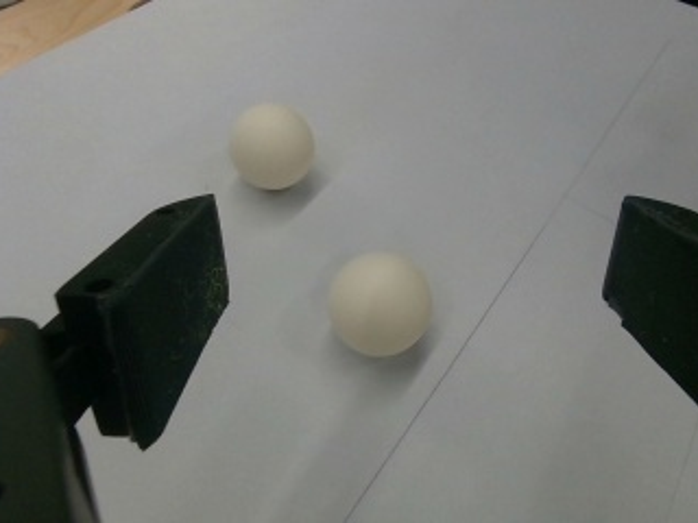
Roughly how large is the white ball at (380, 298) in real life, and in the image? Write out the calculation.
Physical size ≈ 3.8 cm
Endpoints: (380, 253), (380, 356)
Size in the image = 356 − 253 = 103 px
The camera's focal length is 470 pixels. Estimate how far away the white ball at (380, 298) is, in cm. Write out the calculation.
Depth = focal length × physical size / size in the image = 470 × 3.8 / 103 = 17.3 cm
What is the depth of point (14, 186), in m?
0.23
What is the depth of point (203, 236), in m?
0.09
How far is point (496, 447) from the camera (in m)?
0.18
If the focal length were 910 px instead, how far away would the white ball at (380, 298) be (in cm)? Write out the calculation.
Depth = focal length × physical size / size in the image = 910 × 3.8 / 103 = 33.6 cm
